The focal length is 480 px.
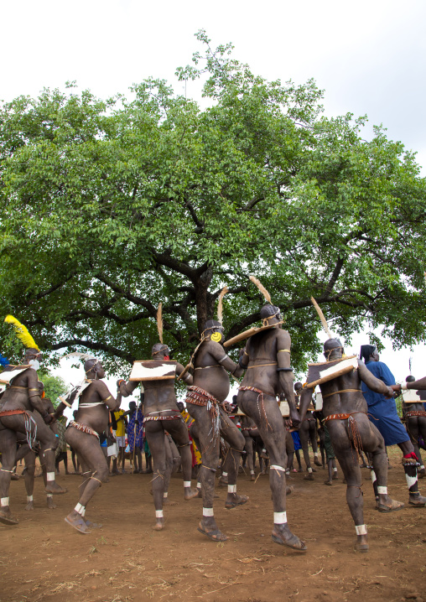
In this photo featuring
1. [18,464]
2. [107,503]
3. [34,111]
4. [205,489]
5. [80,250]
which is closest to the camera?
[205,489]

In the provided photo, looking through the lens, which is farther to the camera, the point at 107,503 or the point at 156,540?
the point at 107,503

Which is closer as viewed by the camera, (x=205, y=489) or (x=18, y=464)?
(x=205, y=489)

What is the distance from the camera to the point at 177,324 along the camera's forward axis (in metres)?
18.5

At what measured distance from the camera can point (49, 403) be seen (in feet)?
34.5

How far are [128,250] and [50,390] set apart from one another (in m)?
45.0

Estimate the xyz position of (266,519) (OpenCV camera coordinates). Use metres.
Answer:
(0.70, 2.88, 6.39)

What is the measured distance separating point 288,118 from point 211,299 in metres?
6.32

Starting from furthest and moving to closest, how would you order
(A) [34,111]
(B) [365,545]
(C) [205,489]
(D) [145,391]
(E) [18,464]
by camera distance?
(E) [18,464] → (A) [34,111] → (D) [145,391] → (C) [205,489] → (B) [365,545]

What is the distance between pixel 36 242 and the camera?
12625 millimetres

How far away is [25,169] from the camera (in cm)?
1340

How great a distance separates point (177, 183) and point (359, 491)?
968cm

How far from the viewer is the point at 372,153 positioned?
14852 millimetres

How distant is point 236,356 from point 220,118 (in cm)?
842

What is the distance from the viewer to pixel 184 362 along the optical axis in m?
19.6

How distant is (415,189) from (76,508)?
1355 centimetres

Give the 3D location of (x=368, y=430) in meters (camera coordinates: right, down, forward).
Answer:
(1.61, 1.34, 5.02)

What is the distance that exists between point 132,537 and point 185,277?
1341cm

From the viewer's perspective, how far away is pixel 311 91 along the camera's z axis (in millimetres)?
16594

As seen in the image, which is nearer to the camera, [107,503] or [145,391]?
[145,391]

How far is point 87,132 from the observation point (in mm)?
14852

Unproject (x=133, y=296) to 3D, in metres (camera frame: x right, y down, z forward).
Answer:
(-2.65, -0.15, 16.19)

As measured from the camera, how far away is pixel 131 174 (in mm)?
12578
